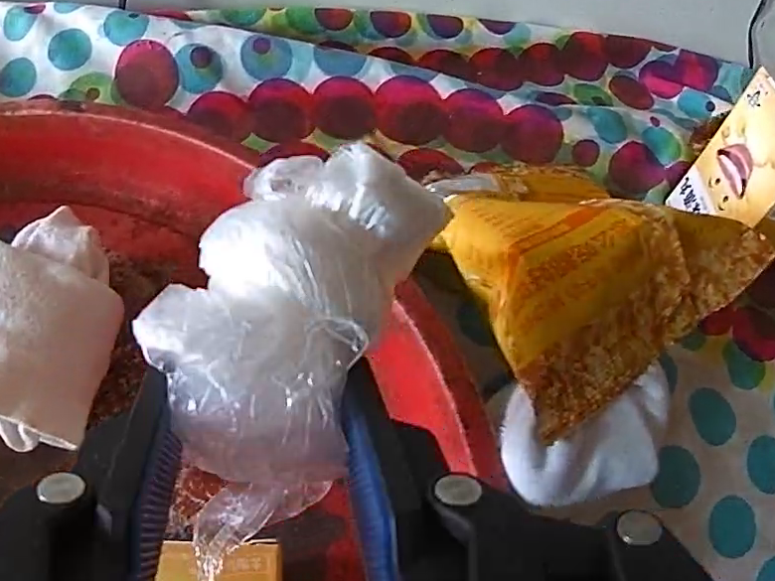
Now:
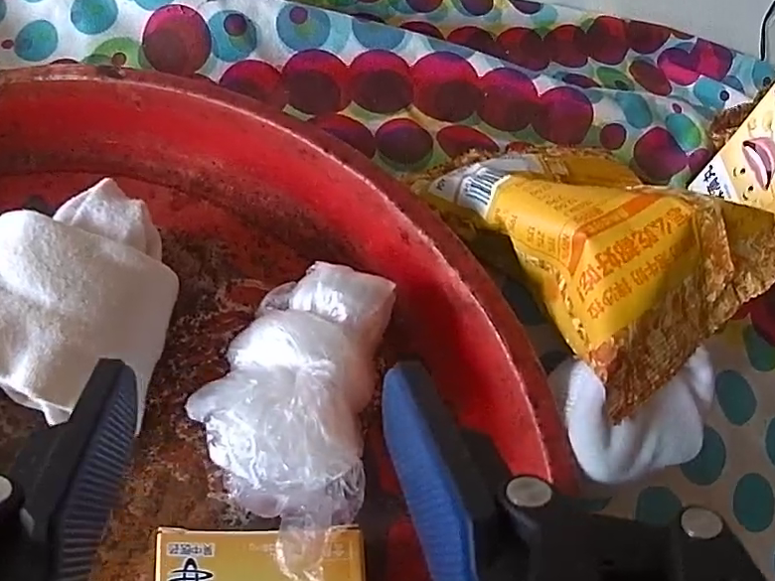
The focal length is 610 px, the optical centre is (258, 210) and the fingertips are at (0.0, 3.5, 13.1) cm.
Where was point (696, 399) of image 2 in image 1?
[647, 419]
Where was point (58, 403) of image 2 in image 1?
[3, 414]
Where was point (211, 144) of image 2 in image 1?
[169, 174]
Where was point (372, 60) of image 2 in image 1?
[334, 86]
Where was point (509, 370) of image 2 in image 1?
[440, 389]
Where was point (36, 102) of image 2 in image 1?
[7, 136]
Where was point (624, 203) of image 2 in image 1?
[565, 217]
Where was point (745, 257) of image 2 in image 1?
[706, 269]
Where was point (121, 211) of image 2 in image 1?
[70, 236]
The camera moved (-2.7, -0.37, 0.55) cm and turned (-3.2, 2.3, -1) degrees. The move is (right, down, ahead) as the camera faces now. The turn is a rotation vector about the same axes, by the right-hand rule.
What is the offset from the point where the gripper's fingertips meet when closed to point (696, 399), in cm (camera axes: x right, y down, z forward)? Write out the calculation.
In image 1: (647, 419)
Lens distortion: too large to triangulate
Estimated depth ≈ 13.9 cm
Right of the camera ≈ 12.8 cm
Down from the camera ≈ 5.6 cm
Offset = (right, down, depth) − fingertips = (12.8, 5.6, 13.9) − (0.0, 3.5, 13.1) = (12.8, 2.1, 0.8) cm
If I closed now, would that point be between the fingertips? no
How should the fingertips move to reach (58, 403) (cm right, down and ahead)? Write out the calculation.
In image 1: (3, 414)
Lens distortion: too large to triangulate
Estimated depth ≈ 15.1 cm
Right of the camera ≈ -5.4 cm
Down from the camera ≈ 5.2 cm
Offset = (right, down, depth) − fingertips = (-5.4, 5.2, 15.1) − (0.0, 3.5, 13.1) = (-5.4, 1.7, 2.0) cm
If I closed now, would that point be between the fingertips? no
